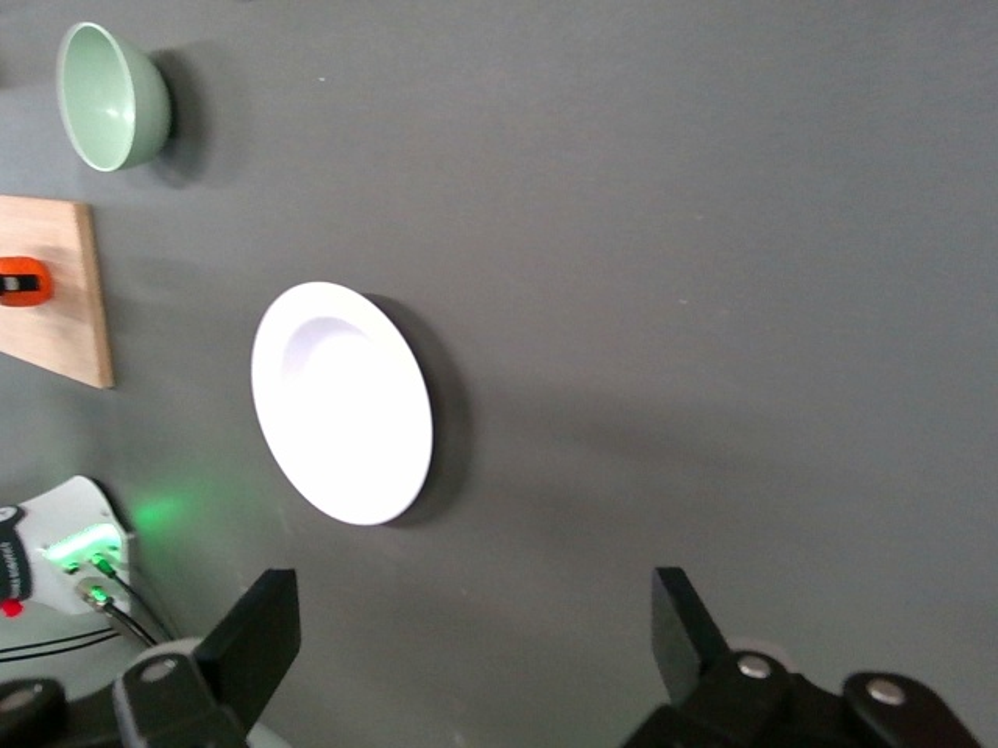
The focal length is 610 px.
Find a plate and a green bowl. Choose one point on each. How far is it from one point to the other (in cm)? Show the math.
Plate: pixel (340, 398), depth ≈ 56.2 cm
Green bowl: pixel (113, 89), depth ≈ 61.8 cm
Offset across the image ≈ 40.5 cm
Depth offset = 61.8 - 56.2 = 5.6 cm
Total distance = √(offset across the image² + depth offset²) = √(40.5² + 5.6²) = 40.9 cm
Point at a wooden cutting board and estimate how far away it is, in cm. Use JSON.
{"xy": [60, 335], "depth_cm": 83.0}
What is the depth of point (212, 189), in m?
0.606
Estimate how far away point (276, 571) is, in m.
0.144
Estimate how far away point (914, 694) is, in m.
0.093
